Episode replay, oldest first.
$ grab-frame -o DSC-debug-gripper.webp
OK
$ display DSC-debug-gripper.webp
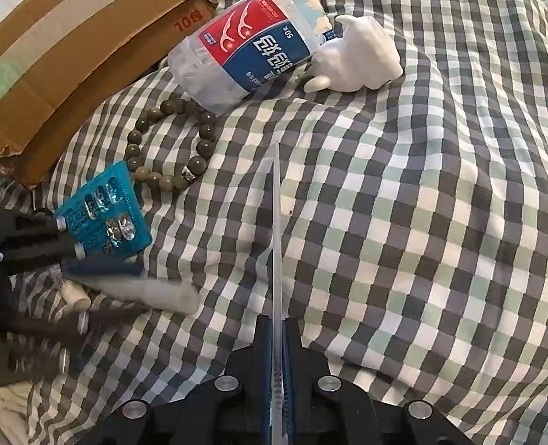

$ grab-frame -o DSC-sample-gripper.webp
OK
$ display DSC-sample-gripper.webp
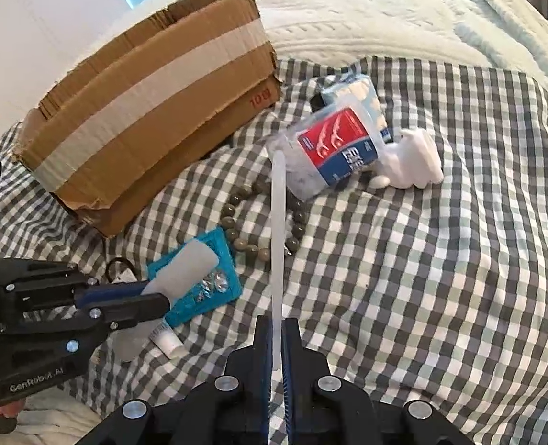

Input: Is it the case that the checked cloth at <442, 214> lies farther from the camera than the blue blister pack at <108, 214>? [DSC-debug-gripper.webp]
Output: Nope.
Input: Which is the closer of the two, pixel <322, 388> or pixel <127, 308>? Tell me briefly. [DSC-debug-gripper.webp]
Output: Pixel <322, 388>, I think.
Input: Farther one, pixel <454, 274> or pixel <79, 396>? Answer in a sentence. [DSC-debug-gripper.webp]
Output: Pixel <79, 396> is further.
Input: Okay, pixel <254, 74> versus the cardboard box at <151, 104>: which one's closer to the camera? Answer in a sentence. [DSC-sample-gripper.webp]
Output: It looks like the cardboard box at <151, 104> is nearer.
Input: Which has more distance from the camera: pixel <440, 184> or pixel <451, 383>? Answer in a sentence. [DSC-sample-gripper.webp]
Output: Pixel <440, 184> sits farther back.
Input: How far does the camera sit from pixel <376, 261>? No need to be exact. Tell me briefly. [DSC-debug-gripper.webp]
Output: Looks like 5 inches.
